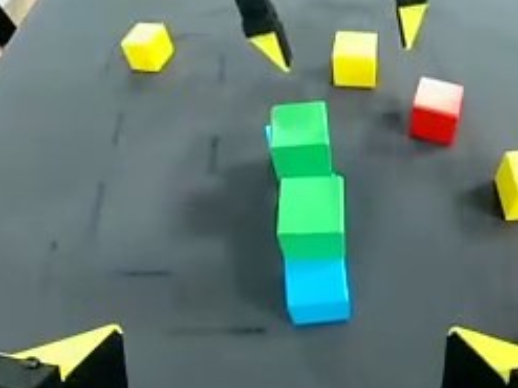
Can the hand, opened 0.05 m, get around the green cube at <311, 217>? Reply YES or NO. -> YES
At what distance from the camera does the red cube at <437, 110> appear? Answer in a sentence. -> In camera coordinates, the red cube at <437, 110> has a depth of 0.260 m.
